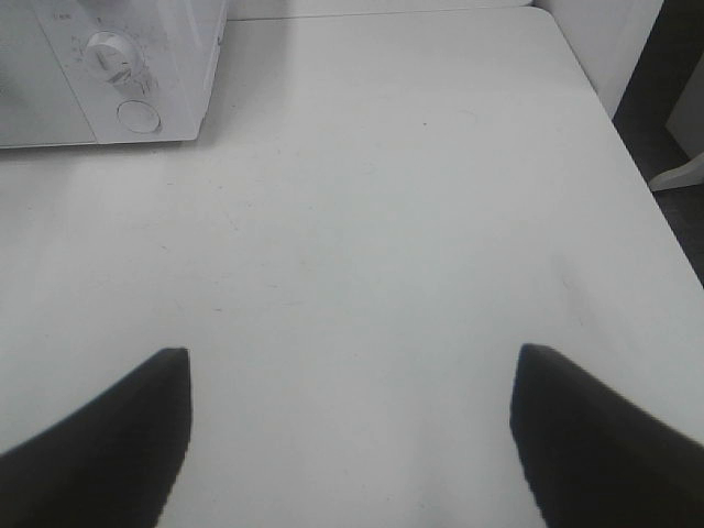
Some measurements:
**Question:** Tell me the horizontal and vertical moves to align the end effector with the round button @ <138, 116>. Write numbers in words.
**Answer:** Left: eighteen centimetres; up: zero centimetres.

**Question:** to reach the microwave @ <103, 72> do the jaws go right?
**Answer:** No.

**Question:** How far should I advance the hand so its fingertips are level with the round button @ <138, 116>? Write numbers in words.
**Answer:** Forty centimetres.

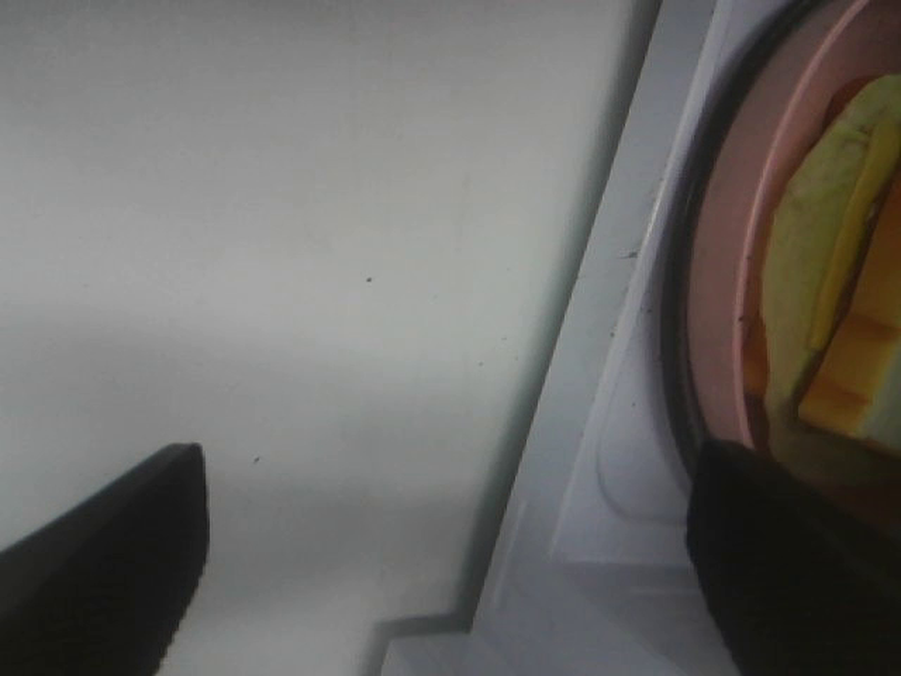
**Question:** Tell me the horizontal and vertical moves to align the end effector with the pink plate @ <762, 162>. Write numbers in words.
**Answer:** Right: ten centimetres; up: four centimetres.

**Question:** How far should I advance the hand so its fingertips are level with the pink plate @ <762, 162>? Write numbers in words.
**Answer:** Eleven centimetres.

